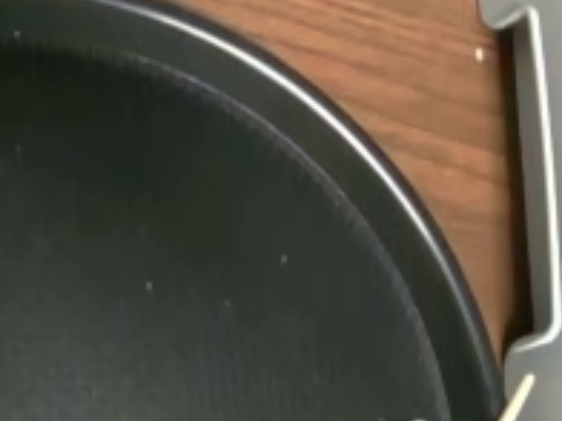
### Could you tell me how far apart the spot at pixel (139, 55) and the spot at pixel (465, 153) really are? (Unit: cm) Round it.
around 16 centimetres

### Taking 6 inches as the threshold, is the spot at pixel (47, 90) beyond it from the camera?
yes

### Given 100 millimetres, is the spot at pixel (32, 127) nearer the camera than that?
no

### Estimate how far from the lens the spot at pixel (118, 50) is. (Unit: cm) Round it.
around 36 centimetres

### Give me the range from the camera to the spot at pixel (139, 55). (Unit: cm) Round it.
around 36 centimetres

